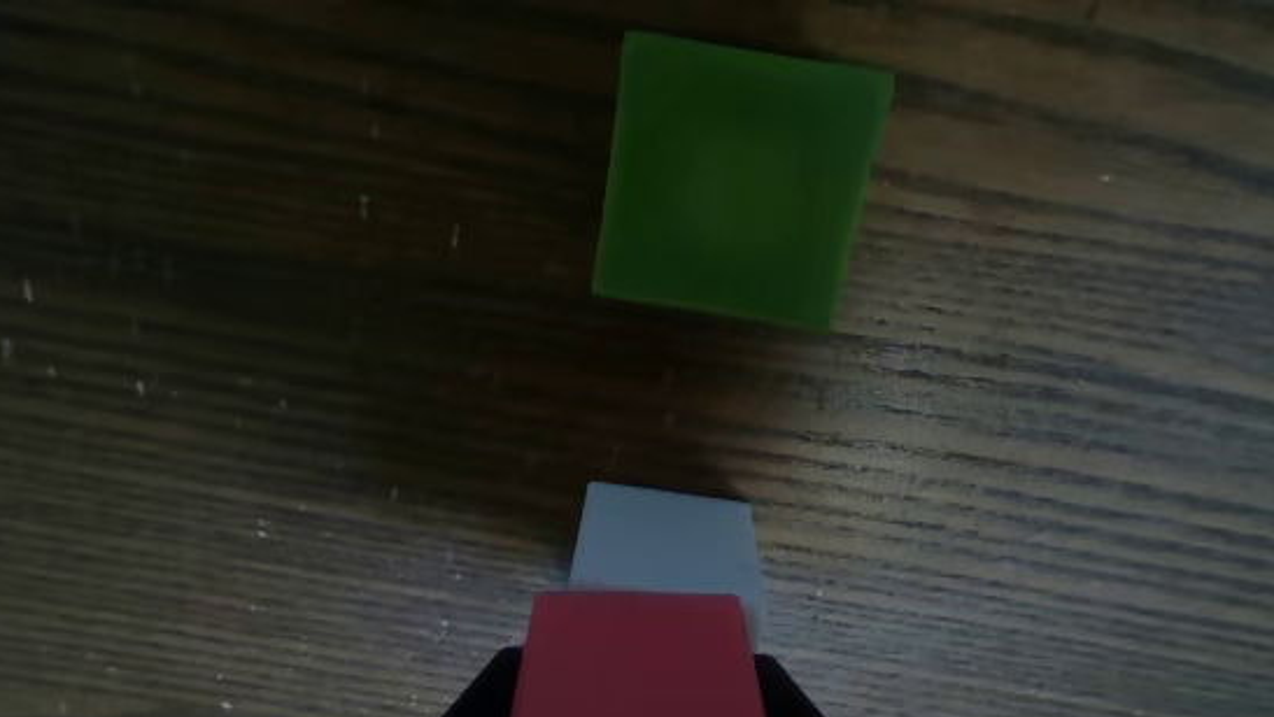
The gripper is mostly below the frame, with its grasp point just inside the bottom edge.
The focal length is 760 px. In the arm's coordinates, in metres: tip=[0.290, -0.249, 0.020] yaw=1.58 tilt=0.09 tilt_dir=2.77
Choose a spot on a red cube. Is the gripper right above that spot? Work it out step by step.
Red cube: at (641, 694)
Going straight down, the gripper lands at: (633, 561)
Error right in the image ≈ 0.002 m
Error up in the image ≈ 0.014 m, ignoring height (the point only appears below the landing spot because of the viewpoint)
Image right, in the arm's axes = (cos(yaw), sin(yaw)) = (cos(1.58), sin(1.58)) = (-0.009, 1.000)
Image up, in the arm's axes = (-sin(yaw), cos(yaw)) = (-1.000, -0.009)
Move = error right · image right + error up · image up = 0.002 · (-0.009, 1.000) + 0.014 · (-1.000, -0.009) = (-0.014, 0.002) m
Target = tip + move = (0.290, -0.249) + (-0.014, 0.002) = (0.276, -0.247) m
Distance to move = √((-0.014)² + 0.002²) = 0.014 m
Lined up (within 0.02 m)? 0.014 < 0.02, so yes
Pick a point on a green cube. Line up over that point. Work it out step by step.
Green cube: at (741, 173)
Going straight down, the gripper lands at: (633, 561)
Error right in the image ≈ 0.012 m
Error up in the image ≈ 0.064 m
Image right, in the arm's axes = (cos(yaw), sin(yaw)) = (cos(1.58), sin(1.58)) = (-0.009, 1.000)
Image up, in the arm's axes = (-sin(yaw), cos(yaw)) = (-1.000, -0.009)
Move = error right · image right + error up · image up = 0.012 · (-0.009, 1.000) + 0.064 · (-1.000, -0.009) = (-0.064, 0.011) m
Target = tip + move = (0.290, -0.249) + (-0.064, 0.011) = (0.226, -0.238) m
Distance to move = √((-0.064)² + 0.011²) = 0.065 m
Lined up before the move (within 0.02 m)? 0.065 ≥ 0.02, so no
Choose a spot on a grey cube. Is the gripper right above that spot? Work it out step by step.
Grey cube: at (671, 559)
Going straight down, the gripper lands at: (633, 561)
Error right in the image ≈ 0.006 m
Error up in the image ≈ 0.012 m
Image right, in the arm's axes = (cos(yaw), sin(yaw)) = (cos(1.58), sin(1.58)) = (-0.009, 1.000)
Image up, in the arm's axes = (-sin(yaw), cos(yaw)) = (-1.000, -0.009)
Move = error right · image right + error up · image up = 0.006 · (-0.009, 1.000) + 0.012 · (-1.000, -0.009) = (-0.012, 0.006) m
Target = tip + move = (0.290, -0.249) + (-0.012, 0.006) = (0.278, -0.243) m
Distance to move = √((-0.012)² + 0.006²) = 0.013 m
Lined up (within 0.02 m)? 0.013 < 0.02, so yes
